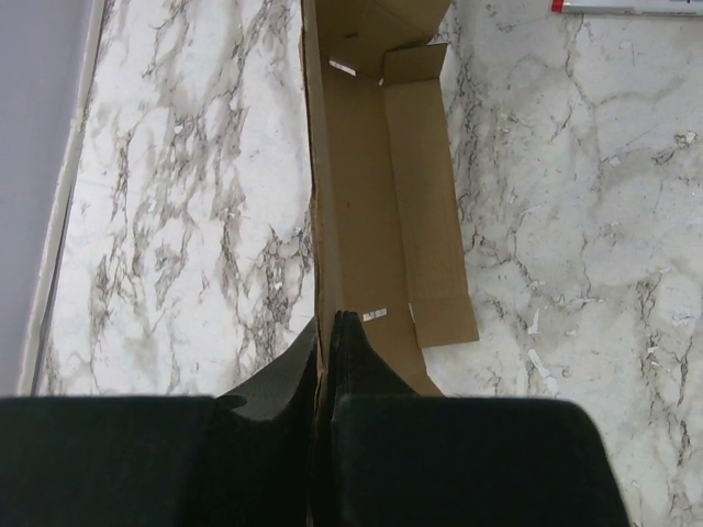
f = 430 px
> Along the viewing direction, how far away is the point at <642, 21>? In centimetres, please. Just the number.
29.7
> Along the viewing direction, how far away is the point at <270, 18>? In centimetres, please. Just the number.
41.0
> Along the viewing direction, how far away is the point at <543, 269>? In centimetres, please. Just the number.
31.9
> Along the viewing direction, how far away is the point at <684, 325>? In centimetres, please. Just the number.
28.6
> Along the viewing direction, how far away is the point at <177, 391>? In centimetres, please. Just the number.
44.6
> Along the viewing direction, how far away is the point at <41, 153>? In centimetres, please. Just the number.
50.9
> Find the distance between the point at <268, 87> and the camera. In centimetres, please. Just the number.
41.0
